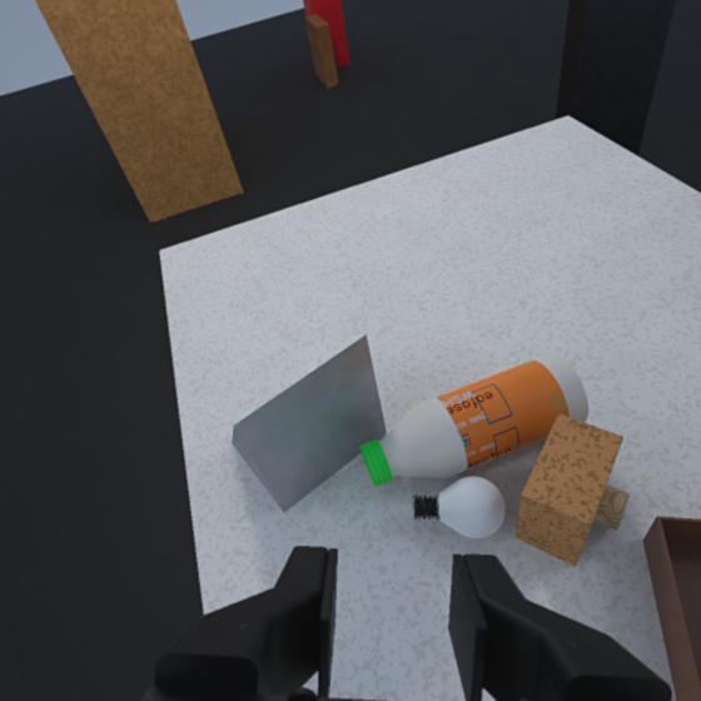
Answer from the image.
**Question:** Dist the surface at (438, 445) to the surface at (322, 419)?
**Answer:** 7.8 centimeters.

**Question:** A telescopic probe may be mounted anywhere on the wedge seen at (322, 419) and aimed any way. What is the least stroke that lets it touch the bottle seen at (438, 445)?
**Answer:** 1.3 centimeters.

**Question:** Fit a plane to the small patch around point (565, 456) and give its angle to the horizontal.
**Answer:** 0 deg.

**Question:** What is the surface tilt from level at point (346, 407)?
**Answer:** 90 deg.

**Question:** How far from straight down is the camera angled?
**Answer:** 44 deg.

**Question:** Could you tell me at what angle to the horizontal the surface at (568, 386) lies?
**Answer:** 31 deg.

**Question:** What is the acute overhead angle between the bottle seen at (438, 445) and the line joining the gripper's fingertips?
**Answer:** 22 deg.

